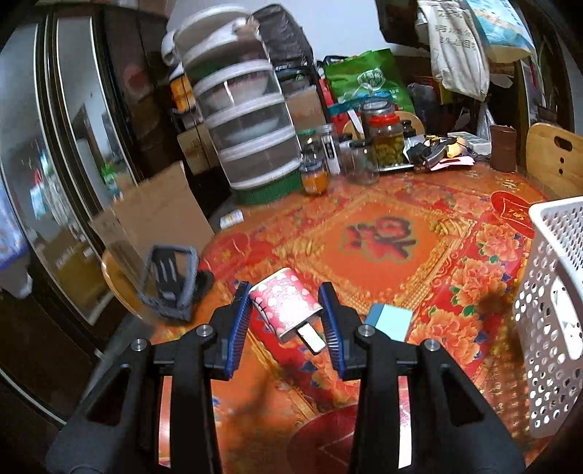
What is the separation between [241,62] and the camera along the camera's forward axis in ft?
1.55

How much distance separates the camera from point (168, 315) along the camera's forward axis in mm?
293

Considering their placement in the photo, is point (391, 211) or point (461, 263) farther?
point (391, 211)

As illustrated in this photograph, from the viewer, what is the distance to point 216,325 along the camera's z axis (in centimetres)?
7.8

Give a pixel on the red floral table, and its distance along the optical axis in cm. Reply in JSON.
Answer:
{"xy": [379, 233], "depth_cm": 36.1}

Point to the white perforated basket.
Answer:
[546, 303]

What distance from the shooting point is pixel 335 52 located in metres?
1.01

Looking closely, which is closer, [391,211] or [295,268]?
[295,268]

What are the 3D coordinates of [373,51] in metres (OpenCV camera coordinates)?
(0.420, -0.841, 0.750)

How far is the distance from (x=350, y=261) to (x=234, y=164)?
42.4 cm

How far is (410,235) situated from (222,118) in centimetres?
51.2

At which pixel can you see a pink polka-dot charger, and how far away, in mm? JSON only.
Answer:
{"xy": [282, 304], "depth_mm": 107}

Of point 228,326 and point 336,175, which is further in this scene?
point 336,175

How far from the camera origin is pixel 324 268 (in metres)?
0.34

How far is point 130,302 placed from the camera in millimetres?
430

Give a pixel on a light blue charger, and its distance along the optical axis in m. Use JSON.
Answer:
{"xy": [389, 321], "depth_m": 0.191}

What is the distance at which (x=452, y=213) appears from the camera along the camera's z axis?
0.33 m

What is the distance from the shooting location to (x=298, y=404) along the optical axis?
174mm

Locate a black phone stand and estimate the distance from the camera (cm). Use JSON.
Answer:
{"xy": [169, 281], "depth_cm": 32.8}

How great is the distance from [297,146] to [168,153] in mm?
769

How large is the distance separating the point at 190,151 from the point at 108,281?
0.84 meters

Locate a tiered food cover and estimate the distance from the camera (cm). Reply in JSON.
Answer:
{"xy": [251, 135], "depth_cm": 55.8}

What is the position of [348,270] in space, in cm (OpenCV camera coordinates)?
(9.4, 6.1, 31.6)
